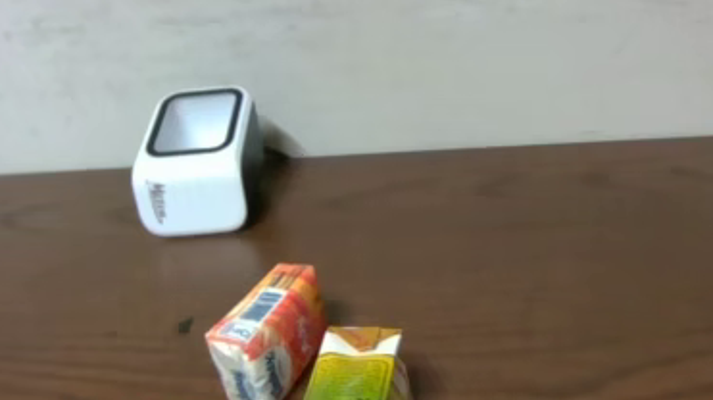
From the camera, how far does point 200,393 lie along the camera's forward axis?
0.353 metres

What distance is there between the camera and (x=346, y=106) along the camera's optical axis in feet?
2.010

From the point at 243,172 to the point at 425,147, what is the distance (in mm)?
194

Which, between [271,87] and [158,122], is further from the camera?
[271,87]

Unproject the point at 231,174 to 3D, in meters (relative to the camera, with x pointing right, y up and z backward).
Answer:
(-0.094, 0.019, -0.495)

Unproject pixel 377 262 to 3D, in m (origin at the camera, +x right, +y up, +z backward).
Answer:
(0.016, -0.045, -0.450)

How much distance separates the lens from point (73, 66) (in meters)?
0.641

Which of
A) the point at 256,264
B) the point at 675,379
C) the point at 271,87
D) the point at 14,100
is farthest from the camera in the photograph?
the point at 14,100

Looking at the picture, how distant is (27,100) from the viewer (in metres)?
0.666

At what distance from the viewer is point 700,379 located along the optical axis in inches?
11.95

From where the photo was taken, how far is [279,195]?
0.572 meters

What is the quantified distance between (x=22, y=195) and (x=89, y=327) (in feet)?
0.926

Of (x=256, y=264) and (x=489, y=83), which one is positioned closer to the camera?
(x=256, y=264)

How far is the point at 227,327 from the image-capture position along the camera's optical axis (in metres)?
0.318

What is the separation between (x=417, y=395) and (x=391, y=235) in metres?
0.173

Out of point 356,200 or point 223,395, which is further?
point 356,200

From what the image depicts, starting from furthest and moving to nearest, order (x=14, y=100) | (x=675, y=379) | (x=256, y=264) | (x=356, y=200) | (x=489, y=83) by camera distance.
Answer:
(x=14, y=100) → (x=489, y=83) → (x=356, y=200) → (x=256, y=264) → (x=675, y=379)

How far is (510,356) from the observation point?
0.342 meters

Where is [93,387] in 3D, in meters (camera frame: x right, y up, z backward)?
(-0.153, -0.110, -0.373)

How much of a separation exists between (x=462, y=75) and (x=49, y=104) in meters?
0.414

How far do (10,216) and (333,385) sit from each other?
0.468 metres

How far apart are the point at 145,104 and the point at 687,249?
51.2 cm

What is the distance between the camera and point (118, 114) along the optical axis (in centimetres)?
65.6
